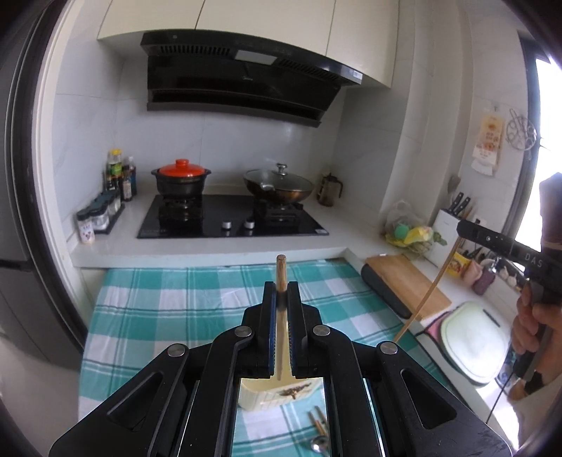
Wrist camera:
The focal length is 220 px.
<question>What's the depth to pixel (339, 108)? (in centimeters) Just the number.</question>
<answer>113.0</answer>
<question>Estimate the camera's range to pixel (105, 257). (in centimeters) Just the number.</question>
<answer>51.5</answer>
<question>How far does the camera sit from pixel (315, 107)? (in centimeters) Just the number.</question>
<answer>95.8</answer>
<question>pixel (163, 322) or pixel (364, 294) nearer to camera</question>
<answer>pixel (163, 322)</answer>
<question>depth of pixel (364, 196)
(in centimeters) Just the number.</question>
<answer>103.8</answer>
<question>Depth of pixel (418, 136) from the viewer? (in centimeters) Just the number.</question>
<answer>81.3</answer>
